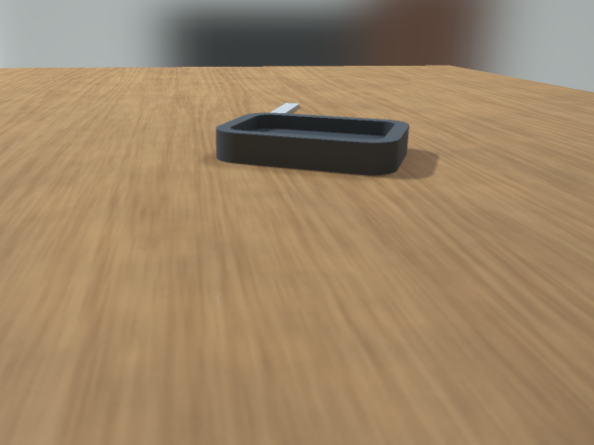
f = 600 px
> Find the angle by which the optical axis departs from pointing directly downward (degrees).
71
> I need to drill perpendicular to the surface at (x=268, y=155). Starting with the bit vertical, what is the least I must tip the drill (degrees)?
90
